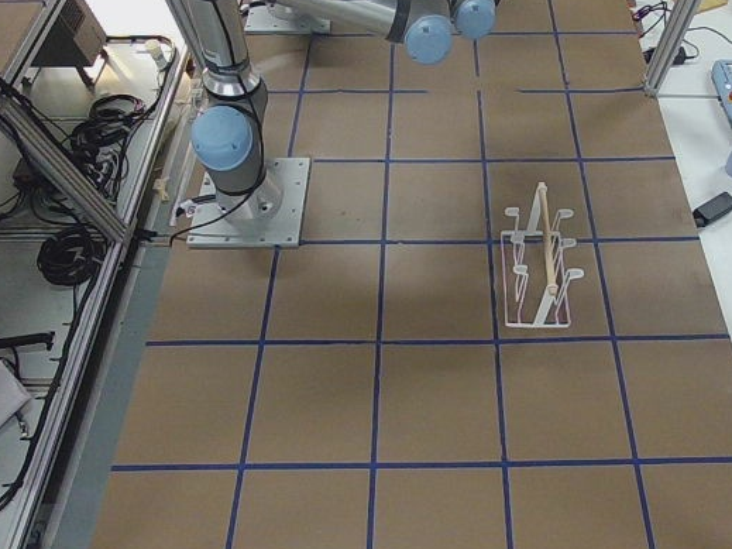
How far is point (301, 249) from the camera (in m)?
1.178
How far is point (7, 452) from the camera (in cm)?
158.8
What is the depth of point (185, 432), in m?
0.976
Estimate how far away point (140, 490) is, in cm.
92.8
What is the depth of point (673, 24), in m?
1.237
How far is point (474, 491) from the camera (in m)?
0.923
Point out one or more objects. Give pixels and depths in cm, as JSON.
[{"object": "black power adapter", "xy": [701, 215], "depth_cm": 127.4}, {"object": "white wire cup rack", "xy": [536, 277], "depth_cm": 113.2}]
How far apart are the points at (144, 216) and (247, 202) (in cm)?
128.1
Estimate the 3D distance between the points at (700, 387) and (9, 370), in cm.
200.4
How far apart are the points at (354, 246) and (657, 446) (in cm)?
74.0
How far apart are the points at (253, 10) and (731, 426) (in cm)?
165.9
